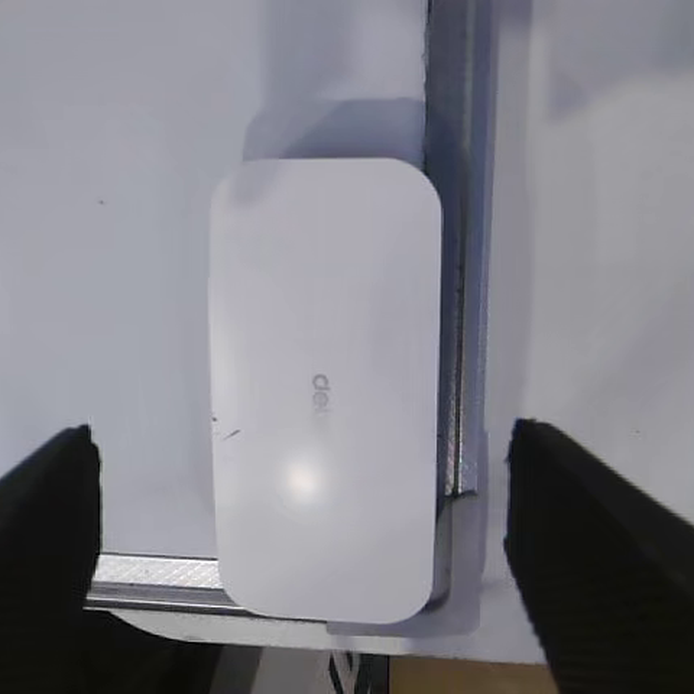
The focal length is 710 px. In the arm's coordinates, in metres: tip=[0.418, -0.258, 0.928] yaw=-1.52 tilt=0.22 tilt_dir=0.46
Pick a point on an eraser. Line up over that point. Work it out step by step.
Eraser: pixel (326, 392)
Spot straight below the gripper: (317, 365)
Gap right in the picture: about 0.003 m
Gap up in the picture: about -0.007 m
Picture right, in the arm's axes = (cos(yaw), sin(yaw)) = (cos(-1.52), sin(-1.52)) = (0.051, -0.999)
Picture up, in the arm's axes = (-sin(yaw), cos(yaw)) = (0.999, 0.051)
Move = gap right * picture right + gap up * picture up = 0.003 * (0.051, -0.999) + (-0.007) * (0.999, 0.051) = (-0.007, -0.003) m
New position = tip + move = (0.418, -0.258) + (-0.007, -0.003) = (0.411, -0.261) m
Distance to move = sqrt((-0.007)^2 + (-0.003)^2) = 0.008 m
Lined up to begin with (within 0.02 m)? 0.008 < 0.02, so yes
